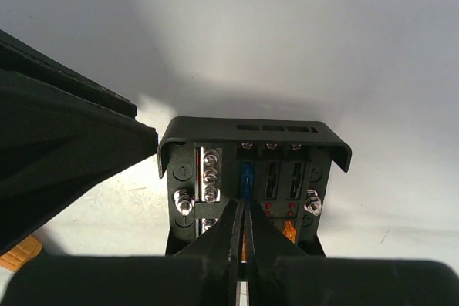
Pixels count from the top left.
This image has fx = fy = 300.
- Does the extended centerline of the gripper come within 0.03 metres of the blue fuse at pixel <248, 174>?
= Yes.
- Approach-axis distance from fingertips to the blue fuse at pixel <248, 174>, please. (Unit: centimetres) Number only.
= 0.9
